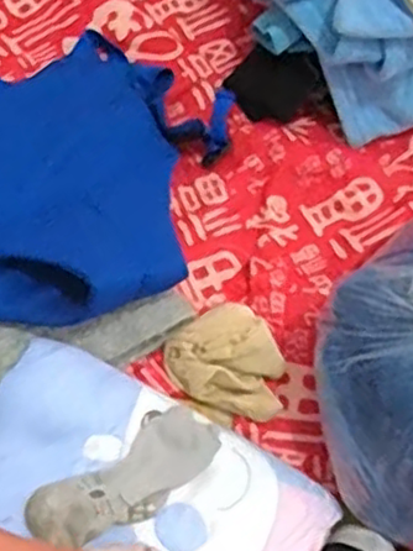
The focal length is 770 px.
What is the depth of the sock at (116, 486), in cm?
60.4
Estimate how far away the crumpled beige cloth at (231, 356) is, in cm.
66.1
